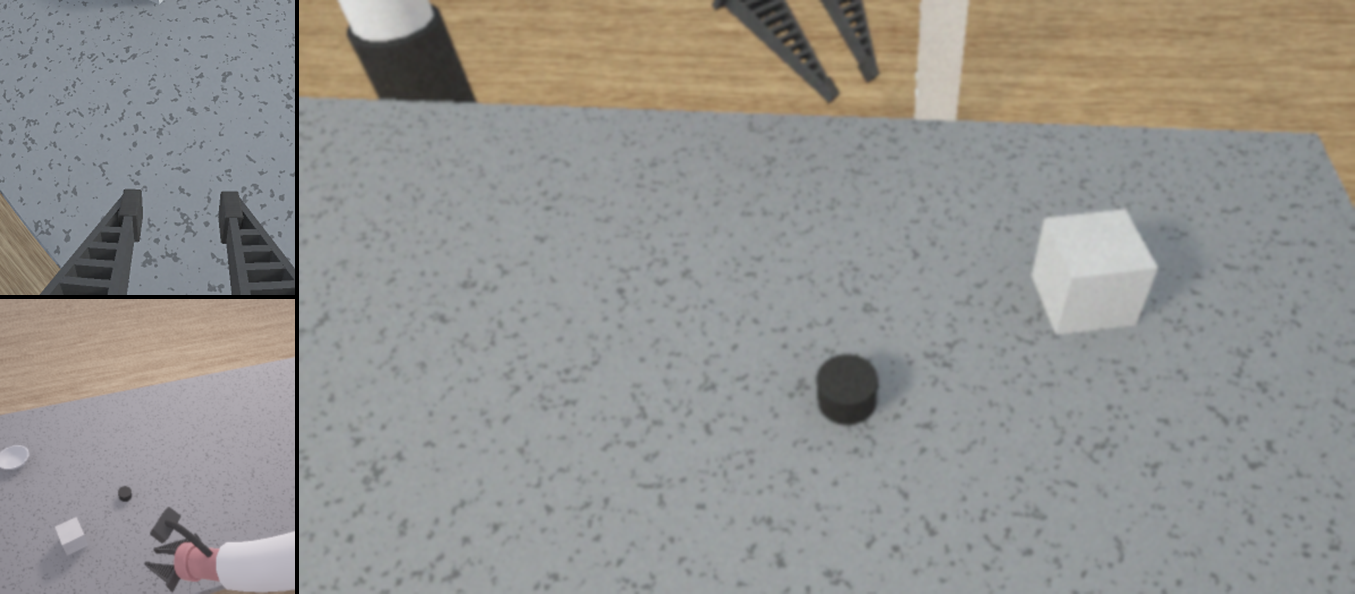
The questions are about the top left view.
What depth does the camera see pixel x=29, y=42 at? -> 27.7cm.
How far away from the viewer does pixel x=142, y=247 sit? -> 21.3cm.
What's the camera's distance to pixel x=246, y=99? -> 23.7cm.
I want to know how far pixel x=203, y=234 is from the camera. -> 21.1cm.
What is the distance between the camera and pixel x=123, y=187? -> 22.7cm.
what is distance between pixel x=57, y=175 and pixel x=177, y=43 -> 12.7cm.
Give me the depth of pixel x=57, y=175. -> 23.5cm.
